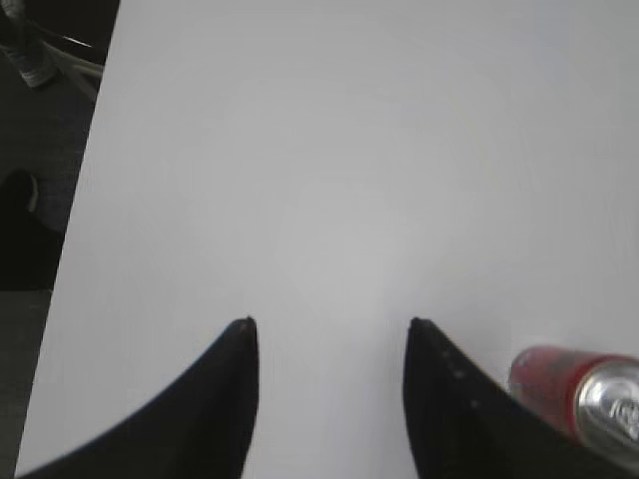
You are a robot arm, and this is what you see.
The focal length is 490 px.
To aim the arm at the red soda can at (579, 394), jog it 4.9 inches right and 3.5 inches down.
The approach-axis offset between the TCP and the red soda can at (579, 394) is 3.9 inches.
